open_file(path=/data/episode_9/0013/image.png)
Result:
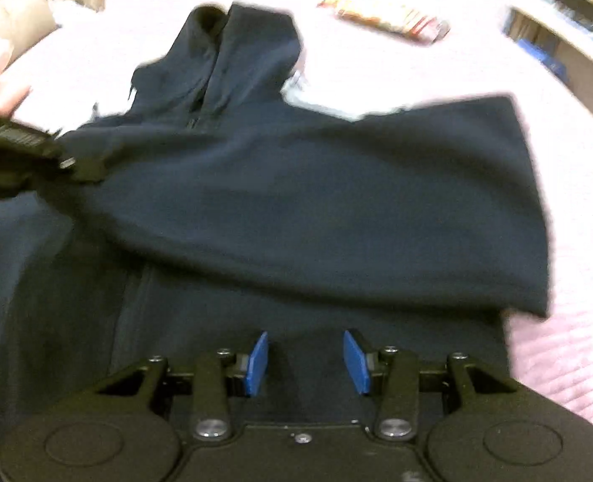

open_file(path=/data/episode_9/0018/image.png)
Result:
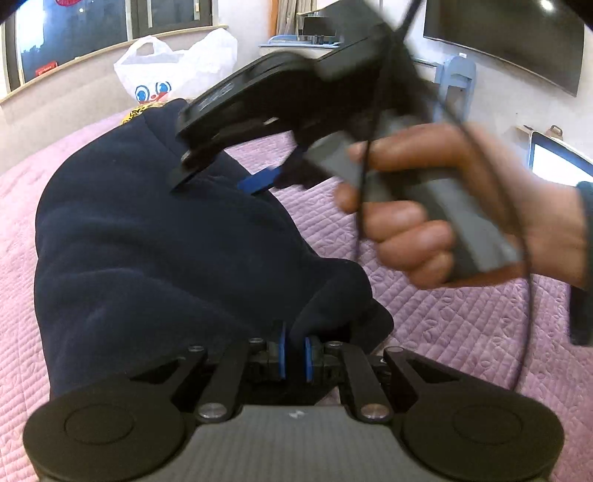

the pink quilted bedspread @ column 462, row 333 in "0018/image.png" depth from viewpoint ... 218 millimeters
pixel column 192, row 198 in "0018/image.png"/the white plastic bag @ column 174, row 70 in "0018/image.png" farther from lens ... the white plastic bag @ column 174, row 70 in "0018/image.png"
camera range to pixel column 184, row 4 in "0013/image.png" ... 731 millimeters
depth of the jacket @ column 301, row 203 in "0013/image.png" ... 182 millimeters
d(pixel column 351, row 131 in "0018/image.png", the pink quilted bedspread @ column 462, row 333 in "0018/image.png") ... 202 millimeters
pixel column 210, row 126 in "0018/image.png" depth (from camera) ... 135 millimeters
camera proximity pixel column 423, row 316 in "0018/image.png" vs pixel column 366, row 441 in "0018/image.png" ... pixel column 366, row 441 in "0018/image.png"
